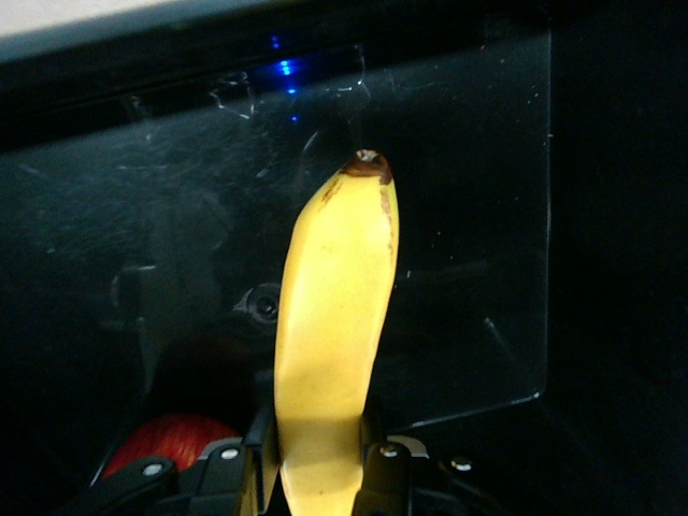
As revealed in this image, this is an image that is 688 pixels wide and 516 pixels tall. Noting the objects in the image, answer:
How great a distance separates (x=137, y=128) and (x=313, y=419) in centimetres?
13.4

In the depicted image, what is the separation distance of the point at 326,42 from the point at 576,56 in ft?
0.330

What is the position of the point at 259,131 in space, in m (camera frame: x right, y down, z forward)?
(-0.037, -0.055, 0.175)

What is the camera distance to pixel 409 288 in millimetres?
216

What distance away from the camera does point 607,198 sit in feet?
0.567

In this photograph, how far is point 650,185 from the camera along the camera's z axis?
15.3 cm

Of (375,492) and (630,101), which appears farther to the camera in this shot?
(630,101)

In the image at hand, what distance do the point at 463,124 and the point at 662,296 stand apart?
10.5 centimetres

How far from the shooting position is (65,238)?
186 millimetres

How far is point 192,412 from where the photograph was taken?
0.237 meters

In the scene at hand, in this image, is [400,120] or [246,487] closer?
[246,487]

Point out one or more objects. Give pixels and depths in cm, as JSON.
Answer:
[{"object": "glossy box floor", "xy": [484, 215], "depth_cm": 20.3}, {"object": "red apple", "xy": [167, 440], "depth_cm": 21.1}, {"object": "banana", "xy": [334, 323], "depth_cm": 13.1}]

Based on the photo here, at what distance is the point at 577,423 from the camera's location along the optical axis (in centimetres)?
23.7

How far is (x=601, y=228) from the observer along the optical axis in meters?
0.181

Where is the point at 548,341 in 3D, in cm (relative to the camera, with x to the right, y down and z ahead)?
(11.7, 4.6, 24.1)

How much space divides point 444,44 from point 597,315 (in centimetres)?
14.3

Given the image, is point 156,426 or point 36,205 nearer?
point 36,205

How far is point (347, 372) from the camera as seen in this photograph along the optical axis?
0.137 m
